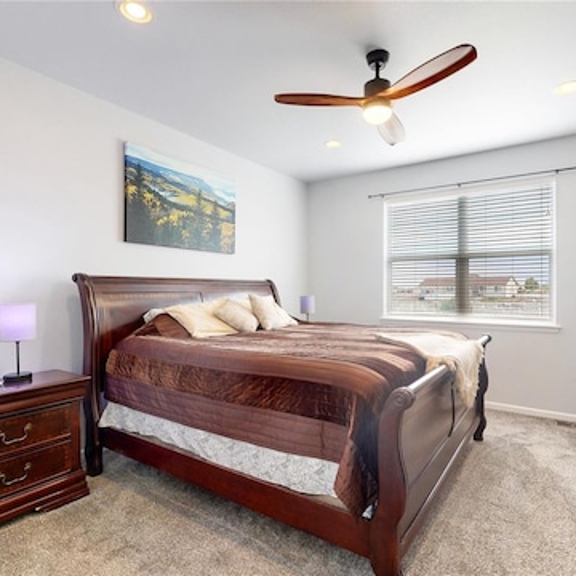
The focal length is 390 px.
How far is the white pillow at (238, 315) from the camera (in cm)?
326.6
